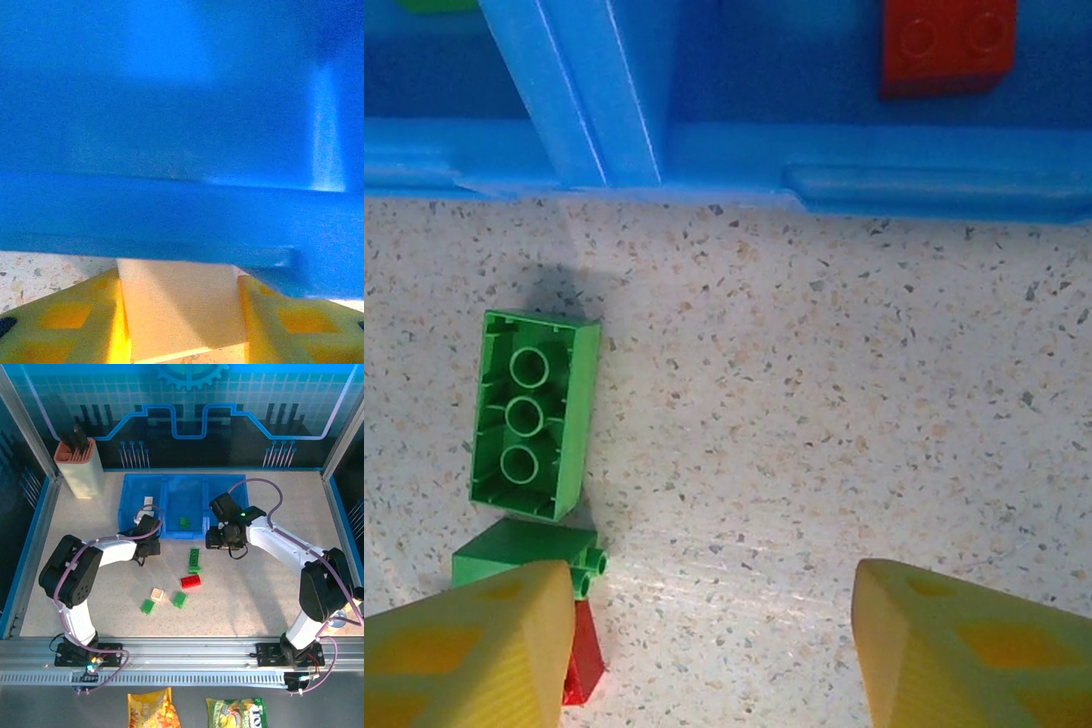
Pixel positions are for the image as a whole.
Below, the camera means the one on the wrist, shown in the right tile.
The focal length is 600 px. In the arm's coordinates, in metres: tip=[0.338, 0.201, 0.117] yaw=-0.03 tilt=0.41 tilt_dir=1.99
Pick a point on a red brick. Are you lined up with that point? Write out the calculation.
Red brick: at (948, 43)
Going straight down, the gripper lands at: (768, 446)
Gap right in the picture ≈ 0.048 m
Gap up in the picture ≈ 0.111 m
Picture right, in the arm's axes = (cos(yaw), sin(yaw)) = (cos(-0.03), sin(-0.03)) = (1.000, -0.030)
Picture up, in the arm's axes = (-sin(yaw), cos(yaw)) = (0.030, 1.000)
Move = gap right × picture right + gap up × picture up = 0.048 × (1.000, -0.030) + 0.111 × (0.030, 1.000) = (0.051, 0.110) m
New position = tip + move = (0.338, 0.201) + (0.051, 0.110) = (0.389, 0.311) m
Distance to move = √(0.051² + 0.110²) = 0.121 m
Lined up (within 0.02 m)? 0.121 ≥ 0.02, so no
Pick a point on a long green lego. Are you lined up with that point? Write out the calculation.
Long green lego: at (531, 413)
Going straight down, the gripper lands at: (768, 446)
Gap right in the picture ≈ -0.077 m
Gap up in the picture ≈ 0.011 m
Picture right, in the arm's axes = (cos(yaw), sin(yaw)) = (cos(-0.03), sin(-0.03)) = (1.000, -0.030)
Picture up, in the arm's axes = (-sin(yaw), cos(yaw)) = (0.030, 1.000)
Move = gap right × picture right + gap up × picture up = -0.077 × (1.000, -0.030) + 0.011 × (0.030, 1.000) = (-0.077, 0.013) m
New position = tip + move = (0.338, 0.201) + (-0.077, 0.013) = (0.261, 0.214) m
Distance to move = √((-0.077)² + 0.013²) = 0.078 m
Lined up (within 0.02 m)? 0.078 ≥ 0.02, so no
